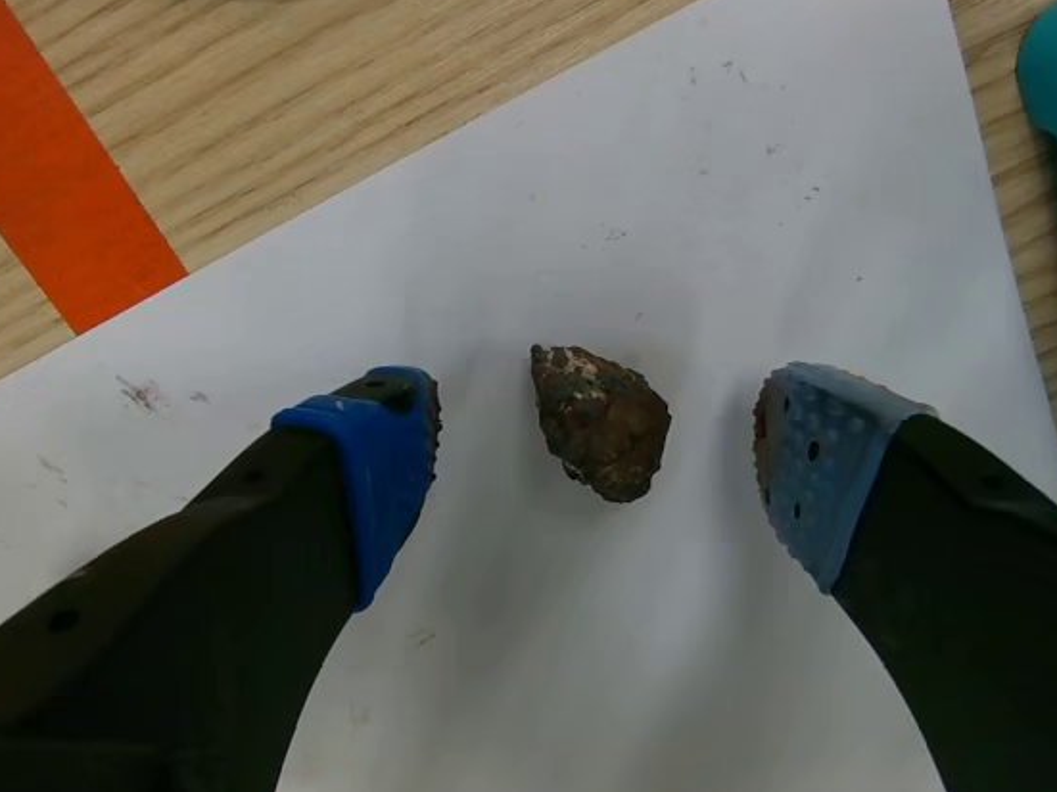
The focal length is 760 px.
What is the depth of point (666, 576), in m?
0.138
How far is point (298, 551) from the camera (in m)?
0.094
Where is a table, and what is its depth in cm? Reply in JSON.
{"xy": [547, 45], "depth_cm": 10.7}
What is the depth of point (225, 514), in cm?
8.3
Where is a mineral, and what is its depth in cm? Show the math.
Position in the image: (597, 420)
Endpoints: (535, 399), (660, 452)
Apparent span = √((660 − 535)² + (452 − 399)²) = 136 px
Actual span ≈ 2.0 cm
Distance = focal length × actual span / apparent span = 760 × 2.0 / 136 = 11.2 cm
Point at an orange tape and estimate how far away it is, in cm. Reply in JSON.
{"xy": [29, 142], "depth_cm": 10.4}
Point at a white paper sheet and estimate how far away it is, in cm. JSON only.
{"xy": [777, 177], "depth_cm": 11.6}
